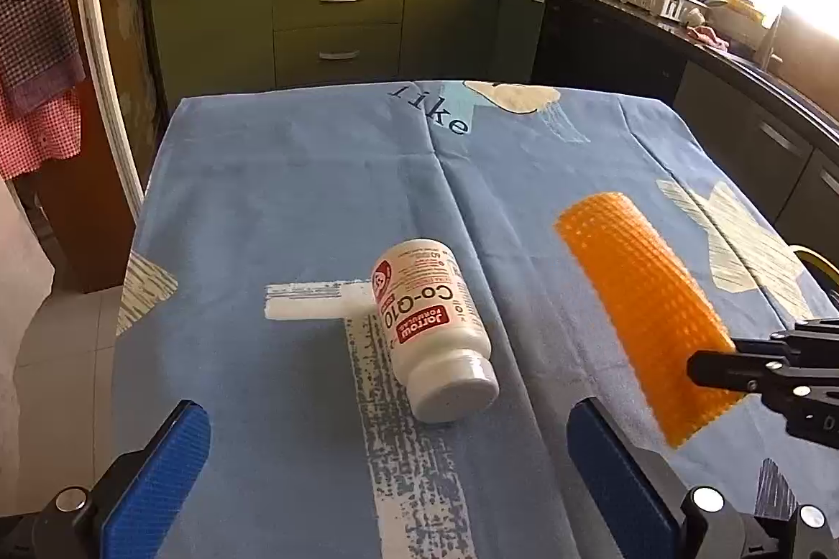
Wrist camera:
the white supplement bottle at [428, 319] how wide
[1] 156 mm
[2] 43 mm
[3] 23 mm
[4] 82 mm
[2]
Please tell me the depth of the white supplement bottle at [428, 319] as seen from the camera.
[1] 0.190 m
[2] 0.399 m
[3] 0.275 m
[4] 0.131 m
[1]
